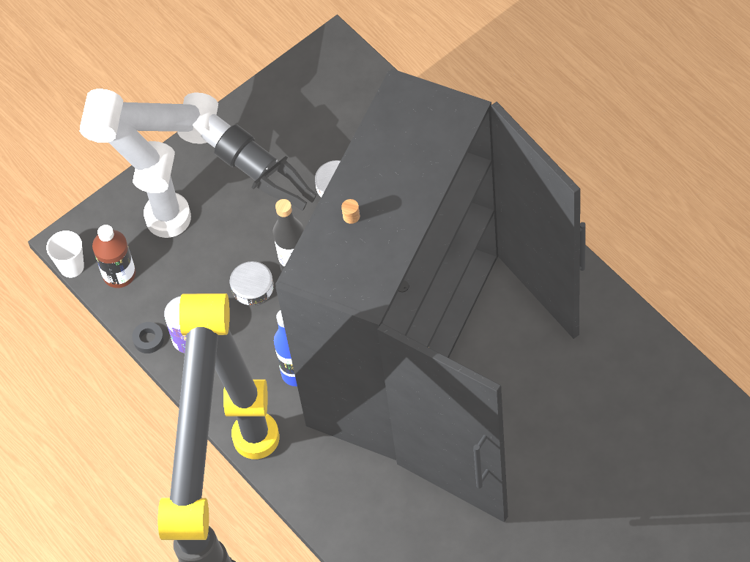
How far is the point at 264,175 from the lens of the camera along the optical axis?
4705 mm

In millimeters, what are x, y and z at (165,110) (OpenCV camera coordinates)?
(-408, -331, 4641)

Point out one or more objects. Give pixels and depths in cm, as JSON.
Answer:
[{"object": "cylinder", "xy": [350, 211], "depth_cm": 413.9}]

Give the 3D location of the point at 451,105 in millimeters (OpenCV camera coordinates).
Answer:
(137, -316, 4273)

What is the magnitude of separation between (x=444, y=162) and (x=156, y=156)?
2.263 ft

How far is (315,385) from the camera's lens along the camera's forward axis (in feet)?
14.44

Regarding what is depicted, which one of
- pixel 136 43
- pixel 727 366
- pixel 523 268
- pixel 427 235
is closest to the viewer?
pixel 427 235

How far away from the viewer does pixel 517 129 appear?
423.8cm

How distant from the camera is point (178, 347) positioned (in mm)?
4671

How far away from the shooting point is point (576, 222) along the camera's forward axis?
425.9 centimetres

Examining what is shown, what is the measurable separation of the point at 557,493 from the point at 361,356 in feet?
1.76

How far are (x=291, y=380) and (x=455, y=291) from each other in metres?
0.37

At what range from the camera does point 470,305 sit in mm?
4681

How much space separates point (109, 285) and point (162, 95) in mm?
1237

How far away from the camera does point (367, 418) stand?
4.43m

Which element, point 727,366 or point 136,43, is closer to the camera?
point 727,366

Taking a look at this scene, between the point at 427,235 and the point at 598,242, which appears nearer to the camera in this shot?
the point at 427,235

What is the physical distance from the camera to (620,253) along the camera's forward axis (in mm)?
5605
